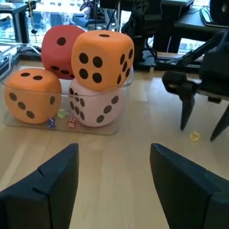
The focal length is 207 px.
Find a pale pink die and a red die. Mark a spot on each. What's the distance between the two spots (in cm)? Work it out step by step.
Pale pink die: pixel (95, 104), depth ≈ 35.4 cm
Red die: pixel (58, 49), depth ≈ 37.8 cm
Offset in the image plane ≈ 12.3 cm
Depth offset = 37.8 − 35.4 = 2.4 cm
Distance = √(offset in the image plane² + depth offset²) = √(12.3² + 2.4²) = 12.5 cm
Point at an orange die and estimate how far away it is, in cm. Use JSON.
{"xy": [102, 58], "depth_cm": 30.5}
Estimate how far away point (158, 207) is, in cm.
26.1
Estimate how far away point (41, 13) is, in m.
3.040
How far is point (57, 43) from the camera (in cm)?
38.0
